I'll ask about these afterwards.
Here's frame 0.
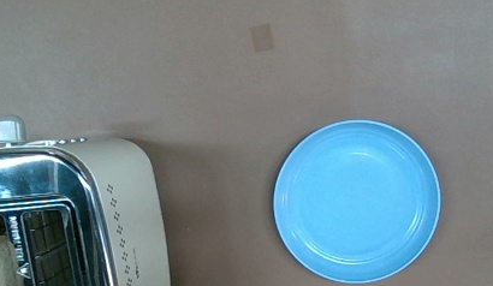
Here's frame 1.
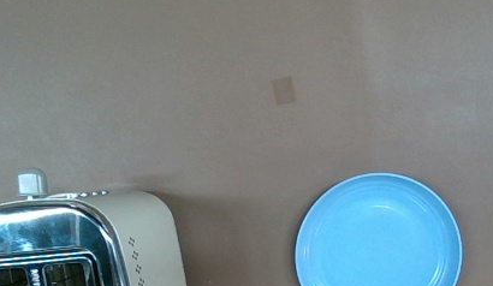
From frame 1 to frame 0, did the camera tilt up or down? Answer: Down
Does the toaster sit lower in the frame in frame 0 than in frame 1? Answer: No
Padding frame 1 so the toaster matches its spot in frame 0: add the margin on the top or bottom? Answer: Bottom
